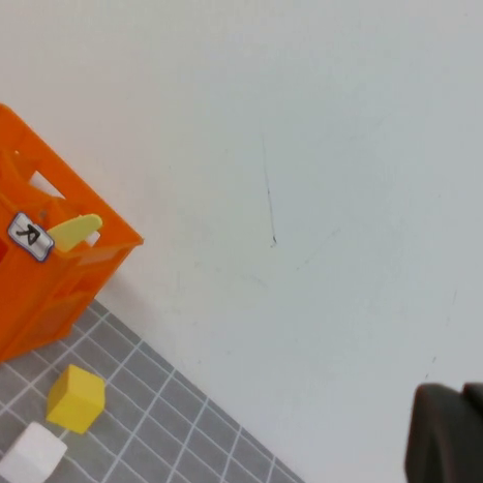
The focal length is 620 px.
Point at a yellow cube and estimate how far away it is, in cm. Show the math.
Pixel: (76, 402)
Opposite edges: (65, 426), (89, 372)
Span in pixels = sqrt((89 - 65)**2 + (426 - 372)**2) = 59 px
Physical span ~ 4.7 cm
Depth = focal length * physical span / span in pixels = 620 * 4.7 / 59 = 49.4 cm
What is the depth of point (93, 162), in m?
0.693
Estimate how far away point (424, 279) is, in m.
0.637
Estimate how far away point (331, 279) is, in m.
0.660
